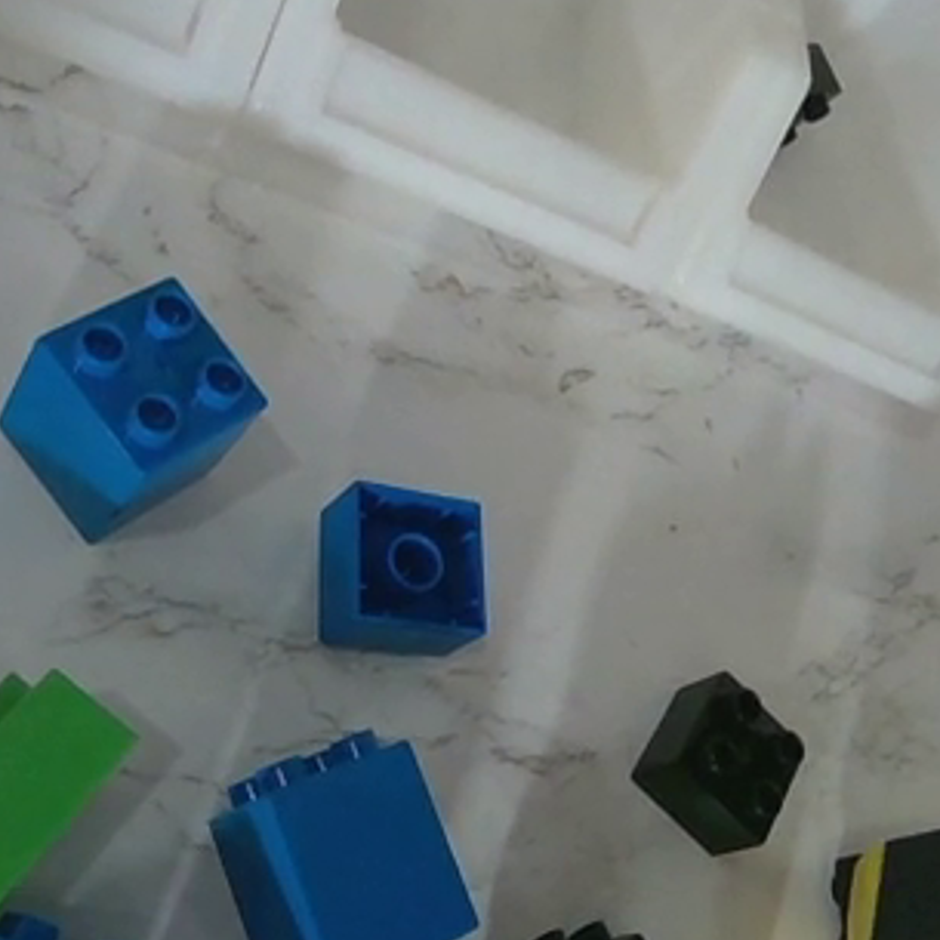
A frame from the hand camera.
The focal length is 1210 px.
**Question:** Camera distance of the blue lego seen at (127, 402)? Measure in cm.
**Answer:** 22.1 centimetres

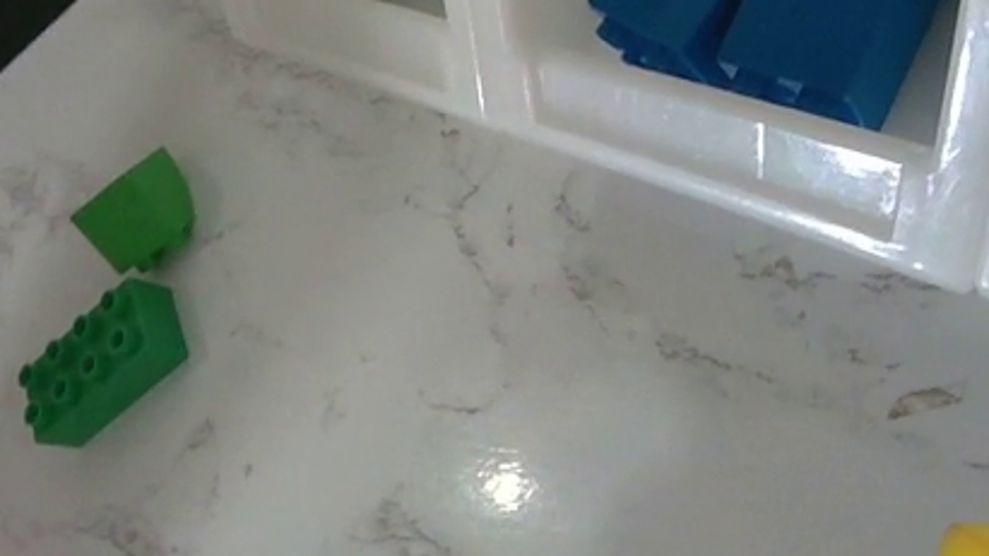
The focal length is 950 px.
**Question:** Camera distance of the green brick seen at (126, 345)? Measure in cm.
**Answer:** 32.1 centimetres

